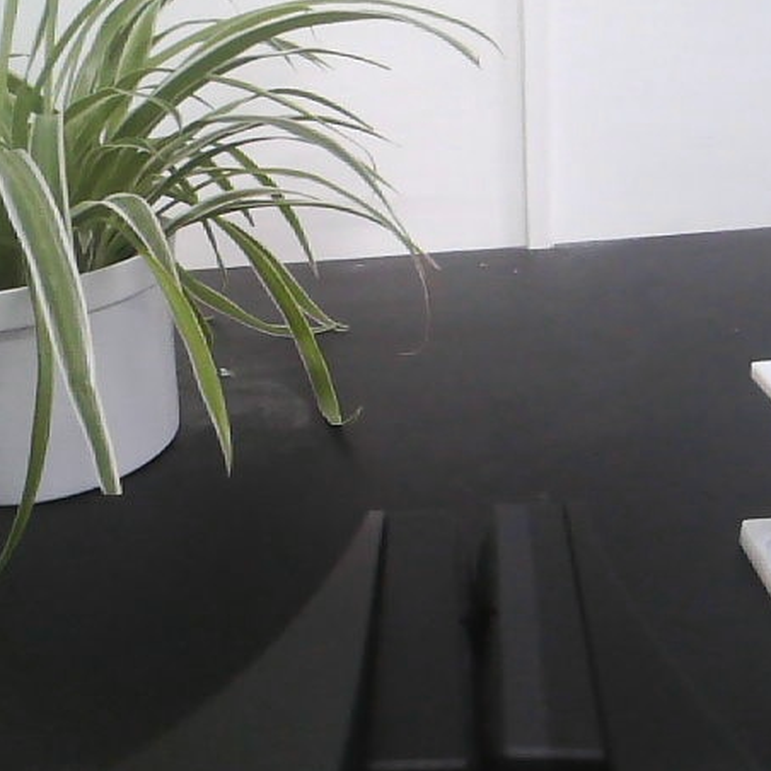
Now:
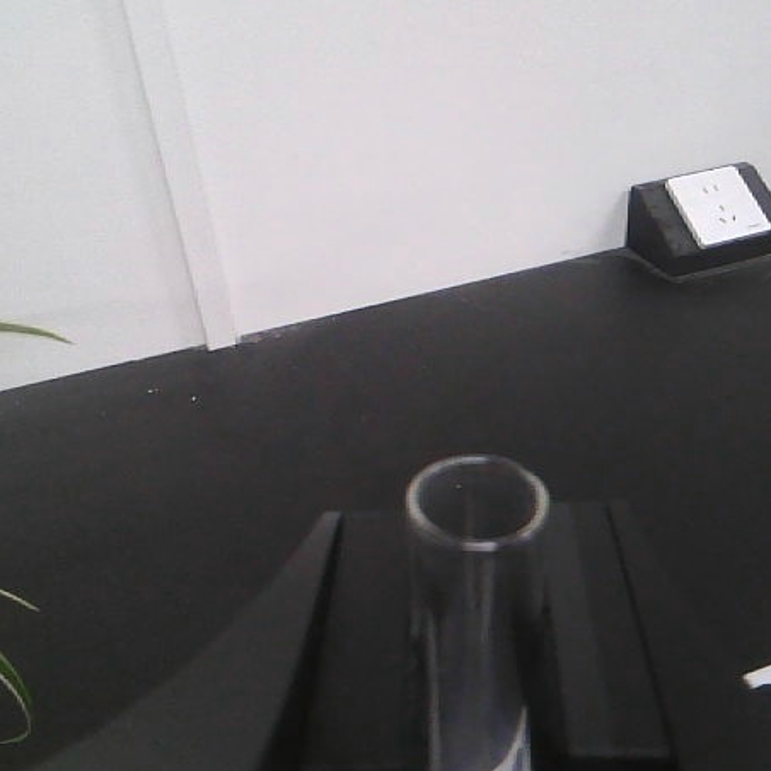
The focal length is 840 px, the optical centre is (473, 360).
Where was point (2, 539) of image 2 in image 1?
[372, 324]
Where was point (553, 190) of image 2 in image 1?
out of view
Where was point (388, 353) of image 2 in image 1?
[684, 261]
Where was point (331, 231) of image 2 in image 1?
[646, 158]
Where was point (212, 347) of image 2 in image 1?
[531, 247]
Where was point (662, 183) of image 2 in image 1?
out of view
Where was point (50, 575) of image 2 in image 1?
[407, 344]
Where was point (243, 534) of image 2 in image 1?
[557, 340]
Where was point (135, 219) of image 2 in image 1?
[493, 125]
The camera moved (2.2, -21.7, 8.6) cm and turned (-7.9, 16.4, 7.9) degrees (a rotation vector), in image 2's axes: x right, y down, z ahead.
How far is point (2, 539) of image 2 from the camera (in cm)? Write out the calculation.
Same point in image 1: (372, 324)
Lens distortion: small
Corrected for the turn = (372, 324) rotated by (7.9, -16.4, -7.9) degrees = (96, 232)
Disparity in y = 232 - 539 = -307 px
Pixels from centre = 232 - 360 = -128 px
Depth = (focal length · move down - pixels from centre · move ahead) / disparity = (840 · (-21.7) - (-128) · 8.6) / (-307) = (-18228 - (-1100.8)) / (-307) = -17127.2 / (-307) = 55.8 cm
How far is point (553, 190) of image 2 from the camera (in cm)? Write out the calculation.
Same point in image 1: out of view, so can't triangulate
Depth by eye ≈ 84.0 cm
